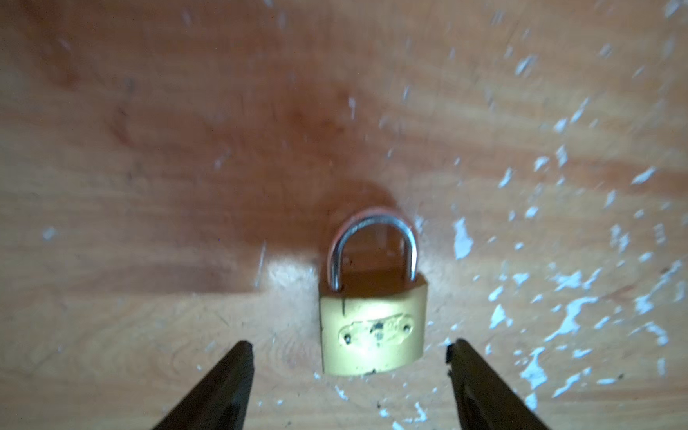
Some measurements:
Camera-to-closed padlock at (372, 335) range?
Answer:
I'd say 4.6in.
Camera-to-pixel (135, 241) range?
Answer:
I'd say 4.1in.
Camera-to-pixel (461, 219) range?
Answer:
I'd say 4.9in.
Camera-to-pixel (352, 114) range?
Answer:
I'd say 4.0in.
